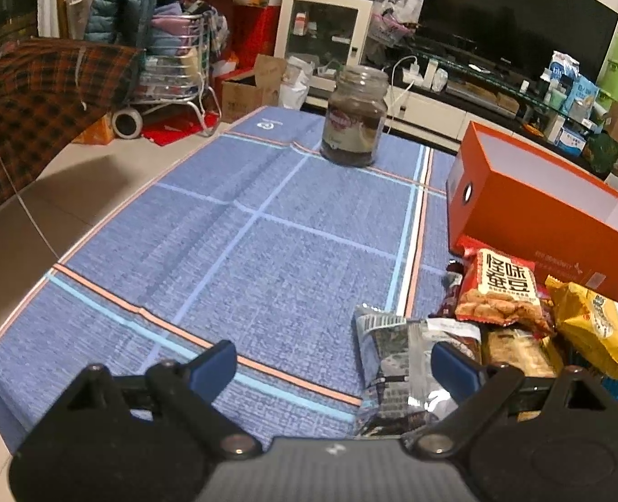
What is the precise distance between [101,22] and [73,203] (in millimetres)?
674

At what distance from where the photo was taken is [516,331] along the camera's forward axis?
0.671 ft

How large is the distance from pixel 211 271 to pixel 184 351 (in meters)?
0.080

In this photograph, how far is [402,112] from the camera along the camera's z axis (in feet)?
4.811

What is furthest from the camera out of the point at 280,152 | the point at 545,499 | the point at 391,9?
the point at 391,9

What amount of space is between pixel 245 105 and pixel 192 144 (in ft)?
0.970

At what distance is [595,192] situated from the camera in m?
0.351

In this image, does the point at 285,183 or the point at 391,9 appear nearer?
the point at 285,183

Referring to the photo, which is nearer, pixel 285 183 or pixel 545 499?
pixel 545 499

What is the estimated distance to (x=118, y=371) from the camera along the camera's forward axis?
20.0 cm

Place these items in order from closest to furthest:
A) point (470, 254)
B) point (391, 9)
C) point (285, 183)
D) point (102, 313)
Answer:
point (102, 313)
point (470, 254)
point (285, 183)
point (391, 9)

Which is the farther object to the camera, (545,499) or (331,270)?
(331,270)

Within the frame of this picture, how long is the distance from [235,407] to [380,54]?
1.733 meters

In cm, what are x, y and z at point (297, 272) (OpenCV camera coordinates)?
(-1.0, 1.9, 29.1)

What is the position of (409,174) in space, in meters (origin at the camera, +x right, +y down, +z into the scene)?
(0.141, -0.110, 0.457)

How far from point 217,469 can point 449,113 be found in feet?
5.333

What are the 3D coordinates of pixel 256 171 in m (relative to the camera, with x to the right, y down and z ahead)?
(-0.067, -0.099, 0.410)

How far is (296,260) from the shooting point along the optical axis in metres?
0.303

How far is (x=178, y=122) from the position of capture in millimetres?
1367

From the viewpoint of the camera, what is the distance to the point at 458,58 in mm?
1379

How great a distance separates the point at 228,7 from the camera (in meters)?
1.246

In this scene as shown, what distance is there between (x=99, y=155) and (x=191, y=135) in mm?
420

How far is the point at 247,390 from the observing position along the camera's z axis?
0.206m
